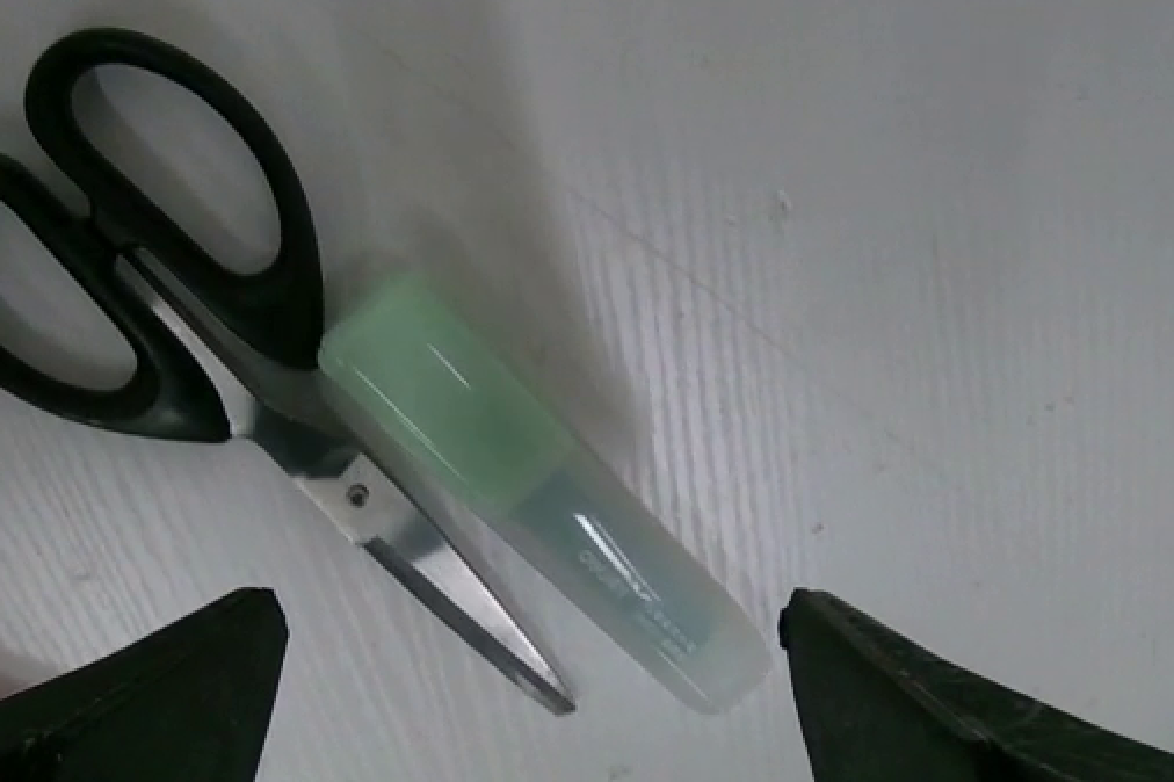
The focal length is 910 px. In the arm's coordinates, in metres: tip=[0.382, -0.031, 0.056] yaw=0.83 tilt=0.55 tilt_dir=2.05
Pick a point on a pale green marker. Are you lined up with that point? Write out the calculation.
Pale green marker: pixel (539, 490)
Where the gripper would land: (508, 537)
Error right in the picture ≈ 0.005 m
Error up in the picture ≈ 0.010 m
Picture right, in the arm's axes = (cos(yaw), sin(yaw)) = (cos(0.83), sin(0.83)) = (0.675, 0.738)
Picture up, in the arm's axes = (-sin(yaw), cos(yaw)) = (-0.738, 0.675)
Move = error right × picture right + error up × picture up = 0.005 × (0.675, 0.738) + 0.010 × (-0.738, 0.675) = (-0.004, 0.010) m
Goal = tip + move = (0.382, -0.031) + (-0.004, 0.010) = (0.378, -0.021) m
Distance to move = √((-0.004)² + 0.010²) = 0.011 m
Lined up (within 0.02 m)? 0.011 < 0.02, so yes
